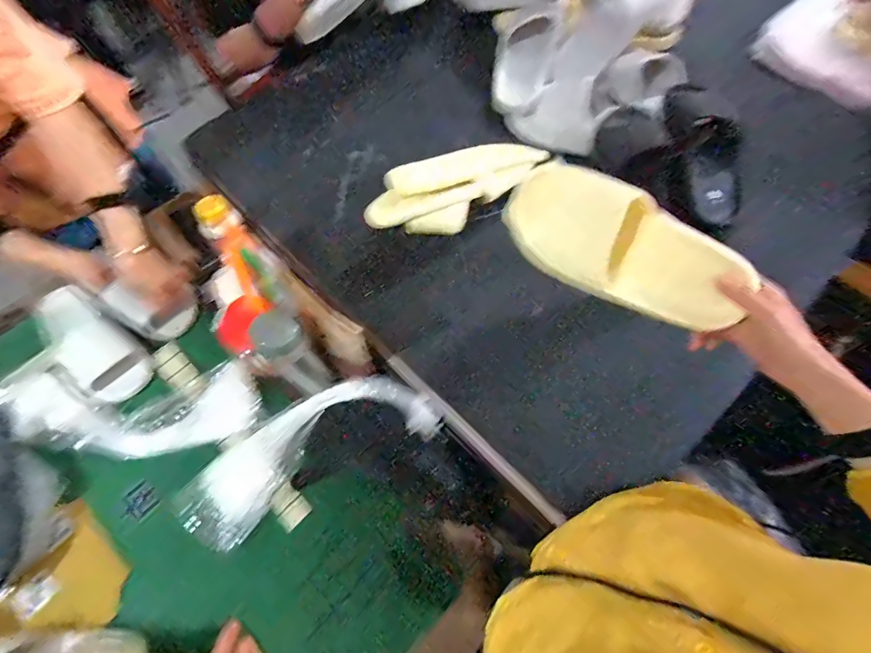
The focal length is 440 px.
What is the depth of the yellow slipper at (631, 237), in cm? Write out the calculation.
Opposite edges: (504, 207), (746, 312)
Real size parallel to the image plane ≈ 27.6 cm
Size in the image = √((746 - 504)² + (312 - 207)²) = 264 px
Distance = focal length × real size / size in the image = 440 × 27.6 / 264 = 46.0 cm
